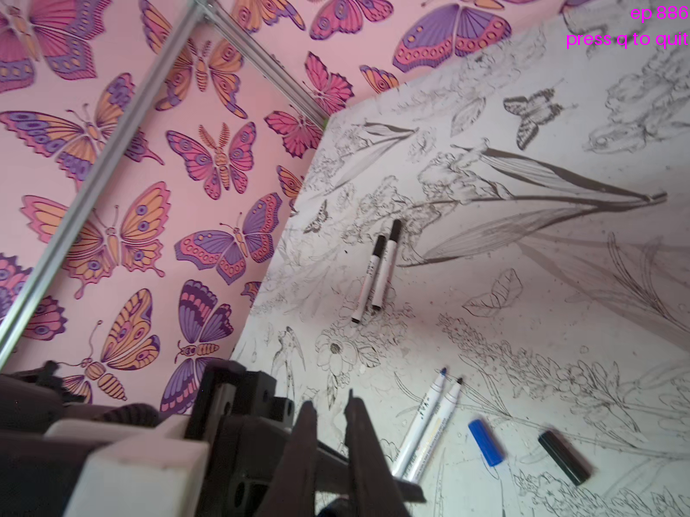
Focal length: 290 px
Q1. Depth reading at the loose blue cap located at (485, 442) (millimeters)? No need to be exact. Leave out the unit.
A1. 278

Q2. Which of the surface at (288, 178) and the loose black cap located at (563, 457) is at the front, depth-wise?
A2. loose black cap located at (563, 457)

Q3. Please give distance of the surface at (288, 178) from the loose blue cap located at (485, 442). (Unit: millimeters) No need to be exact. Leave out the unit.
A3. 713

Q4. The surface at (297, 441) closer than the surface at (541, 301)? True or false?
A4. true

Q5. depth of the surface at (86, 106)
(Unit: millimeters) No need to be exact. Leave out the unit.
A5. 530

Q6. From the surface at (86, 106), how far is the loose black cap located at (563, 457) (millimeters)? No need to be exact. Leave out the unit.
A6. 842

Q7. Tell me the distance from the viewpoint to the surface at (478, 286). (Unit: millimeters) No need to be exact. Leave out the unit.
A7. 347

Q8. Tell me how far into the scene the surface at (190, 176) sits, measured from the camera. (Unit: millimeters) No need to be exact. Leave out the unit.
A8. 656

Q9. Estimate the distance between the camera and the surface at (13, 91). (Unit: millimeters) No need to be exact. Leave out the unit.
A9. 469

